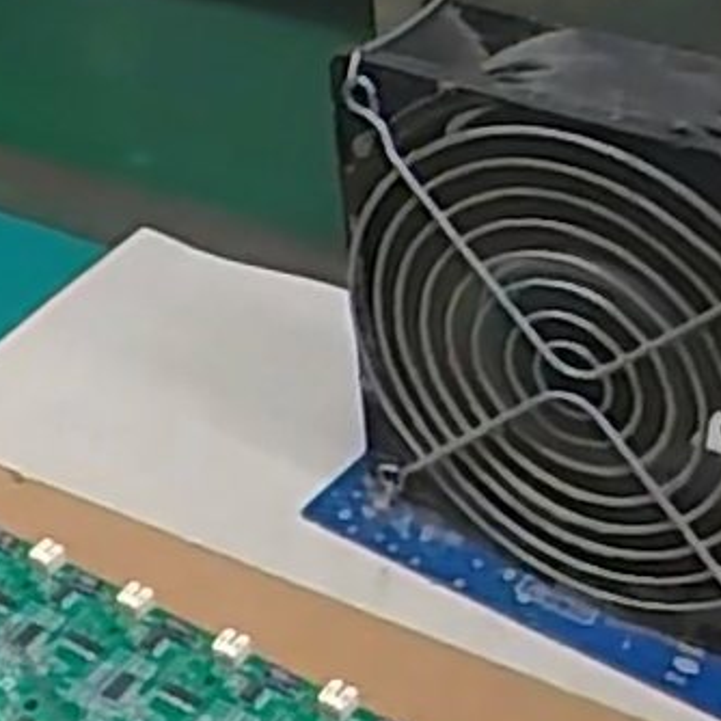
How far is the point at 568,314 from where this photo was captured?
297 mm

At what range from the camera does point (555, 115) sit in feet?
0.902

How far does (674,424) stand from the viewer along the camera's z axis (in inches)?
11.64

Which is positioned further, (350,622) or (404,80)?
(350,622)

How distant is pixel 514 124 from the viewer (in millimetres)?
279

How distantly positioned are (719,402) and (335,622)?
0.347 ft

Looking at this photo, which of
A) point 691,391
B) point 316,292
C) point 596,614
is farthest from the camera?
point 316,292

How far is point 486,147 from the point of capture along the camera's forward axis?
286 millimetres

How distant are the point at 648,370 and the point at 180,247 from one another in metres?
0.220

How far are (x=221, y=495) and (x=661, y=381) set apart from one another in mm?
133

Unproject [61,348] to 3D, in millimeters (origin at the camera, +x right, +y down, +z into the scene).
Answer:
(-90, -4, 438)

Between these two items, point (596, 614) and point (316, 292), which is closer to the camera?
point (596, 614)

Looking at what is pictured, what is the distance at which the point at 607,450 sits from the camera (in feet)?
1.016

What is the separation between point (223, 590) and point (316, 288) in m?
0.130

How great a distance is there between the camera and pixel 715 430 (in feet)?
0.950

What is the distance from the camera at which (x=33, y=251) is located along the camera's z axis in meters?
0.483

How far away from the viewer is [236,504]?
1.232 ft

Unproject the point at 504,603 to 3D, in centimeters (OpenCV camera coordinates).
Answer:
(3.3, 5.6, 34.2)

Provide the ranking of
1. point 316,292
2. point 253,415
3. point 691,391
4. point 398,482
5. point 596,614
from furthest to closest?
1. point 316,292
2. point 253,415
3. point 398,482
4. point 596,614
5. point 691,391

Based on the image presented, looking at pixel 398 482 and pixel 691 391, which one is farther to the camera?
pixel 398 482

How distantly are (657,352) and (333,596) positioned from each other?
4.14 inches

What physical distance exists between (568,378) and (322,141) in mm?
387

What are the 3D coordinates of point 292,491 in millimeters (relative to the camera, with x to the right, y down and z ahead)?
(-18, 34, 379)
